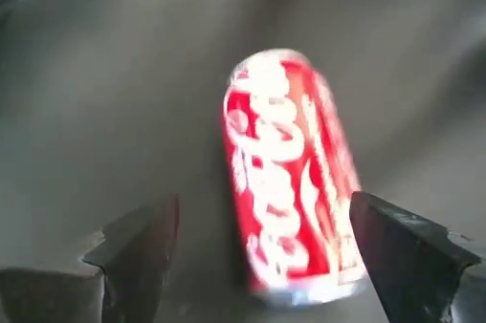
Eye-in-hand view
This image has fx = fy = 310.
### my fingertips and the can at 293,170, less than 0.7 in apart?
No

